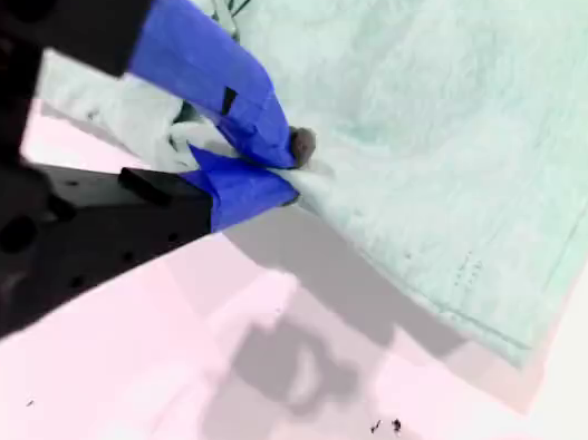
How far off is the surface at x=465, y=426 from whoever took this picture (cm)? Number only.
12.6
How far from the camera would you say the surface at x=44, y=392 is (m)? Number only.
0.223
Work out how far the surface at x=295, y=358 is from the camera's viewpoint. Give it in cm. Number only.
15.7
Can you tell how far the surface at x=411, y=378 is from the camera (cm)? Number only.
13.5
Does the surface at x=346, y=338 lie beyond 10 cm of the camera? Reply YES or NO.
YES.
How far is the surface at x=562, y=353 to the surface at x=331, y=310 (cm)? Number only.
6.5
